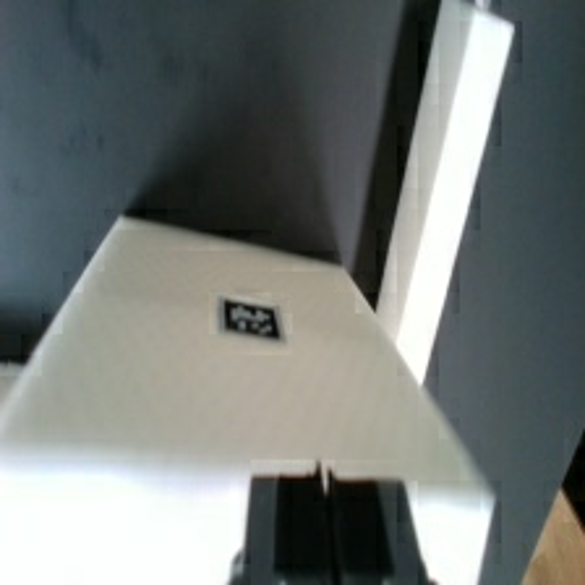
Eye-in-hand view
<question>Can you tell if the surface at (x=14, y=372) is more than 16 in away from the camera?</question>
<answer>no</answer>
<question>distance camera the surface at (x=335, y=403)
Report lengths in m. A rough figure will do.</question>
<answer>0.13 m</answer>
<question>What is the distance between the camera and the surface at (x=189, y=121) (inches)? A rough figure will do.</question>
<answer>8 in</answer>
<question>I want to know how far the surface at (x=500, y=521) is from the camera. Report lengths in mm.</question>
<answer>315 mm</answer>
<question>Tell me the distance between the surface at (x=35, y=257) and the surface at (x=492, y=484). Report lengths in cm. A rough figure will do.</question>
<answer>30 cm</answer>
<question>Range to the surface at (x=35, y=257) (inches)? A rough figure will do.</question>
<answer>8 in</answer>
